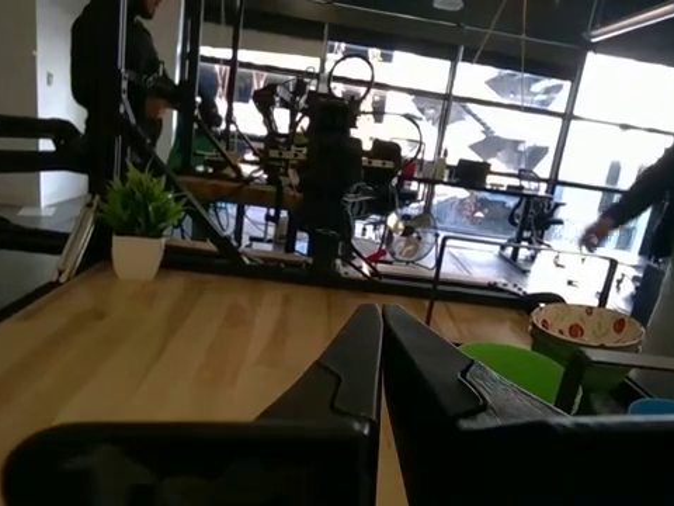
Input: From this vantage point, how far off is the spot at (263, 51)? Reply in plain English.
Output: Maybe 4.19 metres.
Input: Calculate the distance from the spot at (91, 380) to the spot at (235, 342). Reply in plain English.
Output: Approximately 0.16 metres.
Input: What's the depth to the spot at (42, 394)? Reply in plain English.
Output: It's 0.40 metres away.
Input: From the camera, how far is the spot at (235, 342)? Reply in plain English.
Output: The depth is 0.54 metres.
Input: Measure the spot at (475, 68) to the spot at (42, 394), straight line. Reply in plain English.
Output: About 4.48 metres, straight-line.
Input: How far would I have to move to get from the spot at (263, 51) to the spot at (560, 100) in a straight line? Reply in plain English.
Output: About 2.81 metres.
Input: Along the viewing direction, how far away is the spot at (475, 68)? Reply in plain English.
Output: Approximately 4.19 metres.
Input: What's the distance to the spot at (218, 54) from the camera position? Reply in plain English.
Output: Depth: 3.92 metres.
